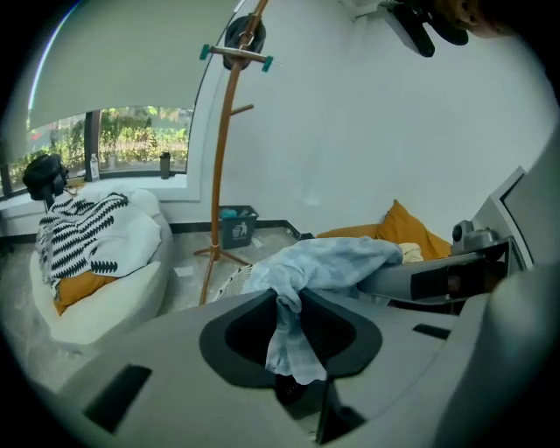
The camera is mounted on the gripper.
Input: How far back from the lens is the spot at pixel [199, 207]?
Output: 85 cm
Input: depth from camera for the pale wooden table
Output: Not in this picture
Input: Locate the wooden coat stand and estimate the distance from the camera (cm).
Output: [218, 175], 45 cm
